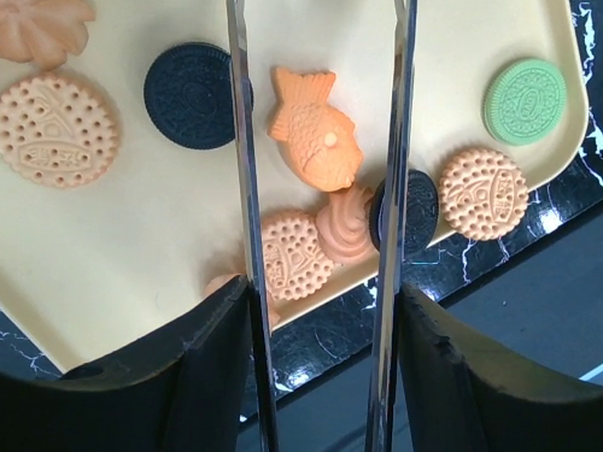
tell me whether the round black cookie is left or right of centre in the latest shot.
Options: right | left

left

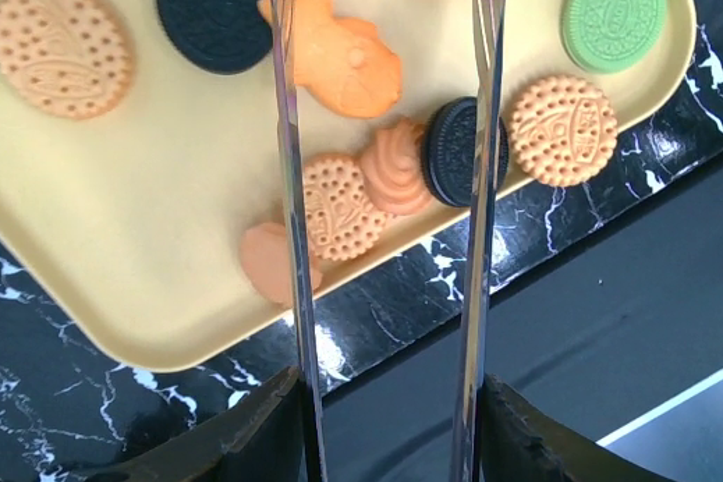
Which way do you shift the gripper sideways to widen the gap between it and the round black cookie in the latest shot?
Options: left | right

right

